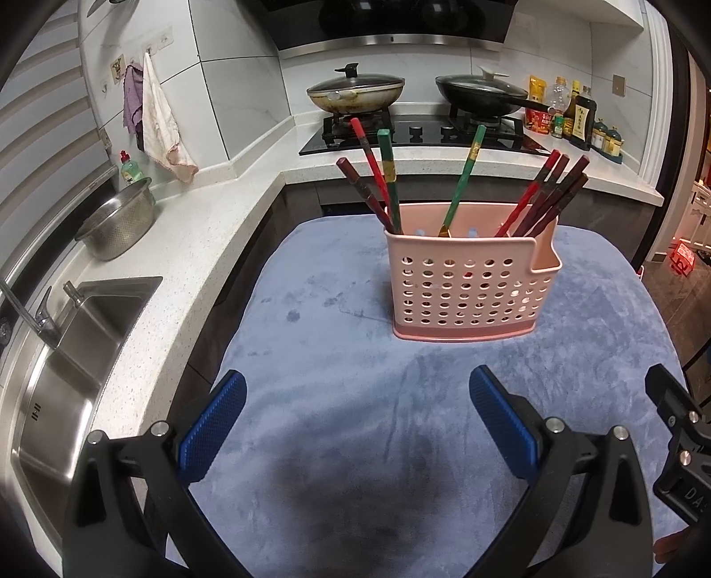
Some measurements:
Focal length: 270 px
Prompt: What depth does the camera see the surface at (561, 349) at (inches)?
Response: 10.2 in

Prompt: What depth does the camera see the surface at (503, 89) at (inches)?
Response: 23.0 in

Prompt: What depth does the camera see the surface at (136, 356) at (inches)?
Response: 11.0 in

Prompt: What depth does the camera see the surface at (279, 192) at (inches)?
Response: 24.7 in

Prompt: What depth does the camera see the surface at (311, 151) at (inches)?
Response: 27.4 in

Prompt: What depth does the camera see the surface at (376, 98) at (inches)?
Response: 25.8 in

